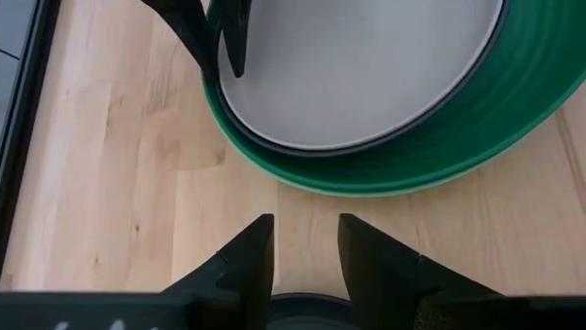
Operator: side-to-side offset of the top green plate at (529, 77) from fingertips
Use cm. A rough figure will do. Format: JSON Positive means right.
Robot: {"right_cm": 13}
Operator: side-to-side offset of the white plate at (356, 62) from fingertips
Use cm. A rough figure will do. Format: JSON Use signs: + is right.
Robot: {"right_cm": 4}
Operator: How much reach is still needed along the approach axis to get level with the top green plate at (529, 77) in cm? A rough figure will do. Format: JSON
Robot: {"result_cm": 8}
Operator: How far ahead of the fingertips, in the direction they point, is the white plate at (356, 62) in cm? A rough figure will do. Format: JSON
Robot: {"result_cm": 13}
Operator: Gripper-frame vertical error to the top green plate at (529, 77) in cm? A rough figure will do. Format: JSON Positive means down.
Robot: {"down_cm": -5}
Operator: In the gripper's frame, where vertically is the white plate at (356, 62) compared with the gripper's line of pointing in cm? A rough figure will do. Format: JSON Count down as positive.
Robot: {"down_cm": -6}
